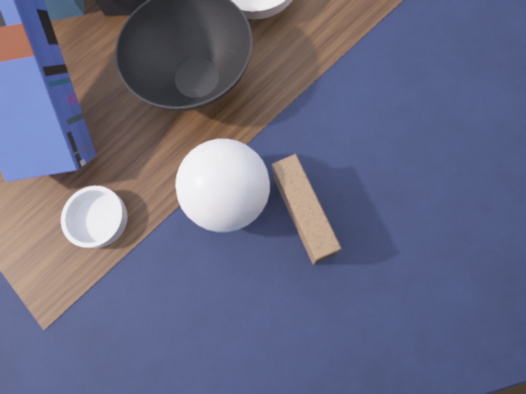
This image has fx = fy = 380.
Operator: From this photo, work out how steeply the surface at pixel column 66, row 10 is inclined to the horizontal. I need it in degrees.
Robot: 90°
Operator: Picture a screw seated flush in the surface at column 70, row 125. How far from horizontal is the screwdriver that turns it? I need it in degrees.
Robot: 0°
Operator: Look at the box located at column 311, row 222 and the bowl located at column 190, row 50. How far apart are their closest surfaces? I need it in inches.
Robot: 3 inches
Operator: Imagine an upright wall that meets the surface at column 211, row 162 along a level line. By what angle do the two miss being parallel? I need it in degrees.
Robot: 80°
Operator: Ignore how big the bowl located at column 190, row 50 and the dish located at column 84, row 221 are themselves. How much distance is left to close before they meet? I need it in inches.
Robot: 3 inches
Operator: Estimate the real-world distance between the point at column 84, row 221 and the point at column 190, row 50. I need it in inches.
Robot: 7 inches
